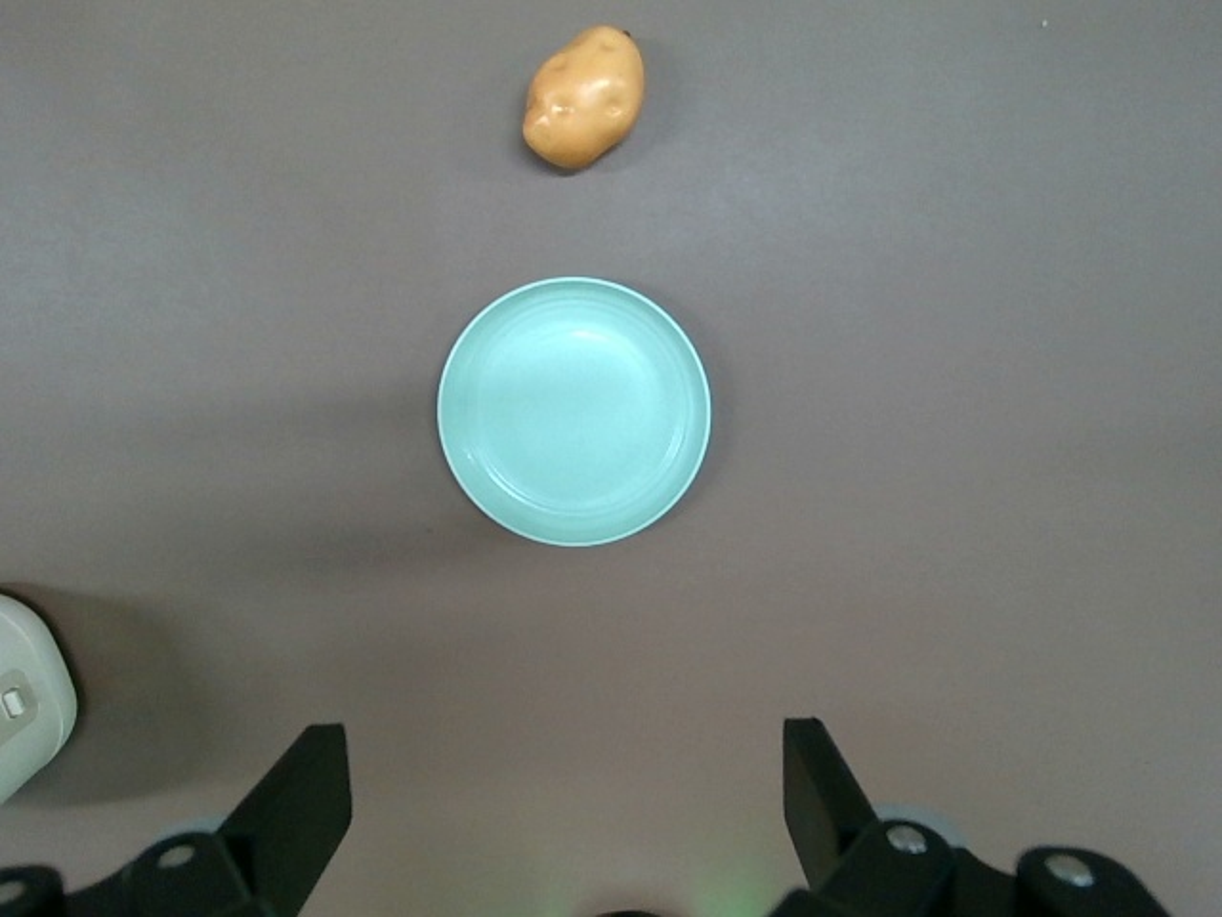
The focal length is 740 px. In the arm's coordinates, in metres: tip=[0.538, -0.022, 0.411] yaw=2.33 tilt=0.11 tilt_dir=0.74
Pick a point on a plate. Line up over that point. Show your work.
Plate: pixel (573, 411)
Spot straight below the gripper: (609, 402)
Error right in the picture ≈ -0.026 m
Error up in the picture ≈ -0.006 m
Picture right, in the arm's axes = (cos(yaw), sin(yaw)) = (cos(2.33), sin(2.33)) = (-0.688, 0.725)
Picture up, in the arm's axes = (-sin(yaw), cos(yaw)) = (-0.725, -0.688)
Move = error right · picture right + error up · picture up = -0.026 · (-0.688, 0.725) + (-0.006) · (-0.725, -0.688) = (0.022, -0.015) m
Goal = tip + move = (0.538, -0.022) + (0.022, -0.015) = (0.560, -0.037) m
Length of the move = √(0.022² + (-0.015)²) = 0.027 m
Lined up before moving (within 0.02 m)? 0.027 ≥ 0.02, so no
